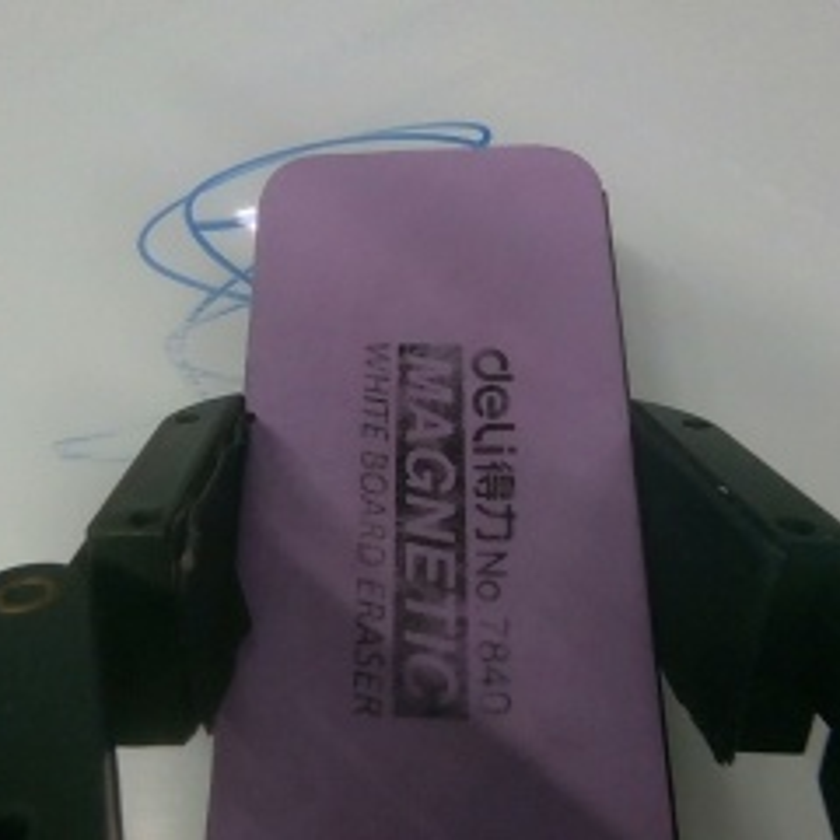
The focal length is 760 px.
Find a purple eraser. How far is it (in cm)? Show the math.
Pixel: (442, 712)
Endpoints: (246, 493), (631, 493)
Apparent span = 631 - 246 = 385 px
Actual span ≈ 4.3 cm
Distance = focal length · actual span / apparent span = 760 · 4.3 / 385 = 8.5 cm
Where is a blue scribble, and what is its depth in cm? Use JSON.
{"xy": [183, 225], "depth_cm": 14.6}
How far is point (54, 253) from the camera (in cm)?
14.7
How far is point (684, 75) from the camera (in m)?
0.148
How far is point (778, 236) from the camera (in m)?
0.135
